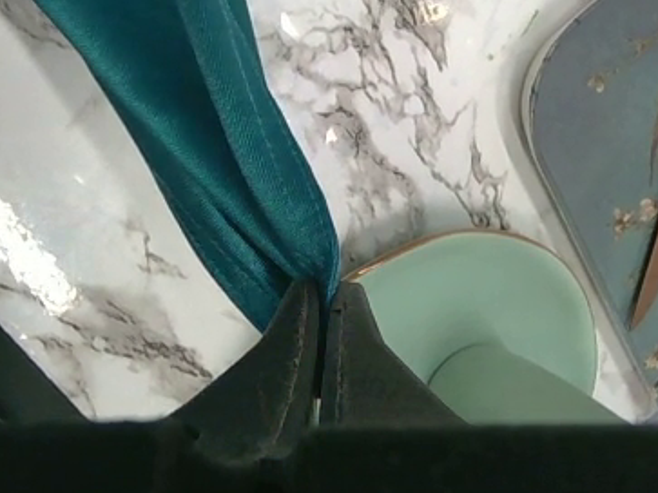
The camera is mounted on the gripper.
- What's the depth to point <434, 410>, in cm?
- 8.2 cm
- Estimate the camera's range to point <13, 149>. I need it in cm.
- 25.3 cm
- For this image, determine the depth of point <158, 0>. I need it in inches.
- 8.0 in
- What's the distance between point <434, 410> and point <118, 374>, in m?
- 0.244 m
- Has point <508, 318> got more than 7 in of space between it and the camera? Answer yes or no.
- yes
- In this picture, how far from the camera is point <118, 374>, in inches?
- 11.9 in
